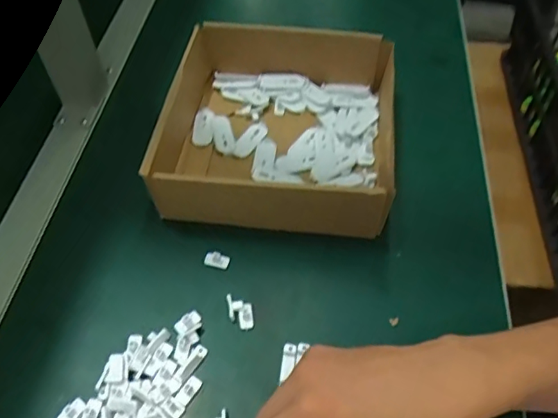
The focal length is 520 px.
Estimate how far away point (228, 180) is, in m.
0.453
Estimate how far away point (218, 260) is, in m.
0.427
